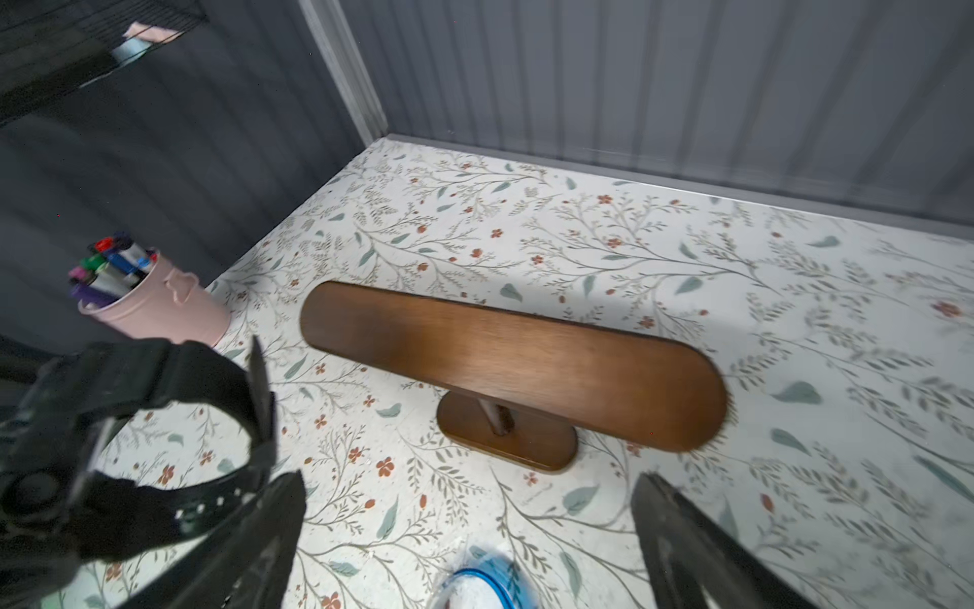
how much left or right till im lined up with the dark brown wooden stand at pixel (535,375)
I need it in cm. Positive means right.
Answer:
3.1
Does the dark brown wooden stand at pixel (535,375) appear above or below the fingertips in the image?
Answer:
above
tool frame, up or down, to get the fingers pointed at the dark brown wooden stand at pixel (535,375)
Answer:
down
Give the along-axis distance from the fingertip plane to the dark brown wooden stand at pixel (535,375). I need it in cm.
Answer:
7.6
